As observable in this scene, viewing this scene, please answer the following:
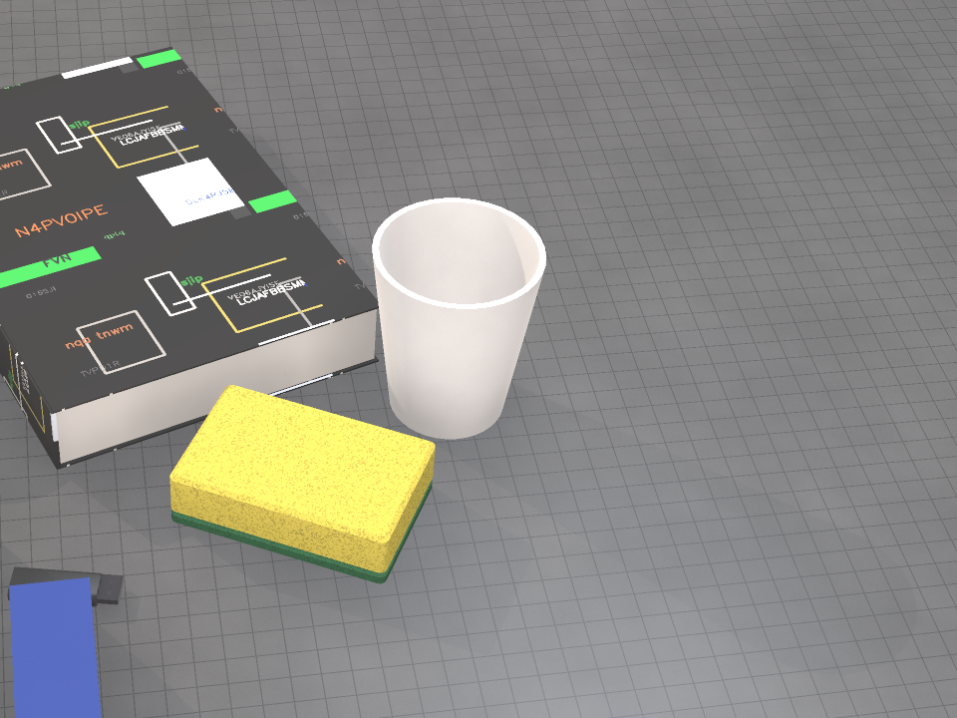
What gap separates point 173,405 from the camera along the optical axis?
90.3 centimetres

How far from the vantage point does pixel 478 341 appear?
86.9 cm

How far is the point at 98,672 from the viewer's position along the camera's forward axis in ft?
2.64

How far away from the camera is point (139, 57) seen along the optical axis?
42.08 inches

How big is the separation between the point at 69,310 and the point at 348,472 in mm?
161

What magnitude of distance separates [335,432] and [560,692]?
0.16 meters

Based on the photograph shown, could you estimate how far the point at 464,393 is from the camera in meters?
0.90

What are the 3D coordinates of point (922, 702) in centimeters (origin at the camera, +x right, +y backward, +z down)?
(18.6, -82.5, 14.4)

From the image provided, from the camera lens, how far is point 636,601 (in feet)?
2.80

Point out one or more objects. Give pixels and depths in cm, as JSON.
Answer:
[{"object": "cup", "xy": [452, 342], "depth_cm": 86.7}]

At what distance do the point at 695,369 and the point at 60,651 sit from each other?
1.152ft

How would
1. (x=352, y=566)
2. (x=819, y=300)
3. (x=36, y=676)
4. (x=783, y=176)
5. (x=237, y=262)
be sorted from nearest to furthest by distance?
(x=36, y=676) < (x=352, y=566) < (x=237, y=262) < (x=819, y=300) < (x=783, y=176)

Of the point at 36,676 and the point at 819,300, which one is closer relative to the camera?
the point at 36,676

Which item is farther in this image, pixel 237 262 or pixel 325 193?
pixel 325 193

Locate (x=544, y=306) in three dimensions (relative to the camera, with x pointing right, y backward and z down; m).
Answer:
(0.034, -0.995, -0.027)

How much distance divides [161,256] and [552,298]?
19.9cm

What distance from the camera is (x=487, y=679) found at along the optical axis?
81.6cm

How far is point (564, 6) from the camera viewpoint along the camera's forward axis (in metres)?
1.21
